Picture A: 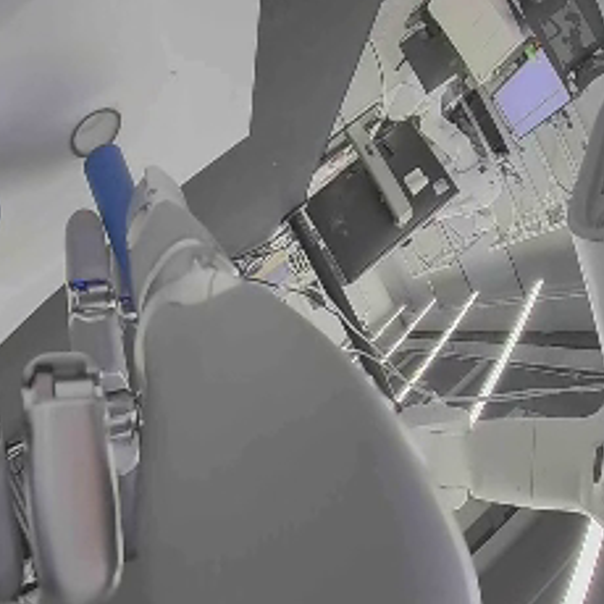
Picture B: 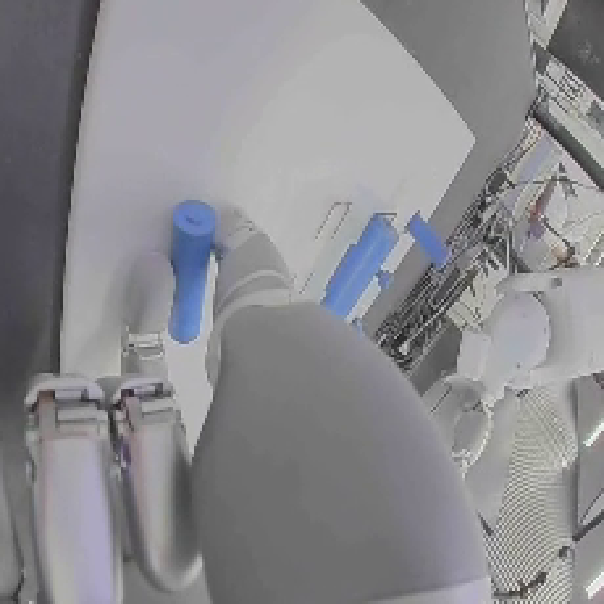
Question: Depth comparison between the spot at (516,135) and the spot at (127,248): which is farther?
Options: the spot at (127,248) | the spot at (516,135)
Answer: the spot at (516,135)

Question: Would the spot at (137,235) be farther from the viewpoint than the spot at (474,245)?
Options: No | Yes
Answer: No

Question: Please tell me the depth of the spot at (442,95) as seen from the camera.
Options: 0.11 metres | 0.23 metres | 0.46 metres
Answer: 0.23 metres

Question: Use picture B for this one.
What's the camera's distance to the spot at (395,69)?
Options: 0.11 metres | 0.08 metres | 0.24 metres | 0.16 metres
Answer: 0.16 metres

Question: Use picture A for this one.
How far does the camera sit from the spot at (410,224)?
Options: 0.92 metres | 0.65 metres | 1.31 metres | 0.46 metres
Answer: 1.31 metres

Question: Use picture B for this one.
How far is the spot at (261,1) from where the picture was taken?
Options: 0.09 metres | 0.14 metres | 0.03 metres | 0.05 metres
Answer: 0.09 metres

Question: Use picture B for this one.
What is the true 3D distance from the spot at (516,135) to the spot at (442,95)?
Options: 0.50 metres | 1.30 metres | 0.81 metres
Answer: 0.50 metres

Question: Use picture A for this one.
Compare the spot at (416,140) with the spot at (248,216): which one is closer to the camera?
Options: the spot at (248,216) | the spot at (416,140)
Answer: the spot at (248,216)

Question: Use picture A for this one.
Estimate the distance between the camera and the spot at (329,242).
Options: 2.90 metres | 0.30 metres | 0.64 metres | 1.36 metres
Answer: 1.36 metres

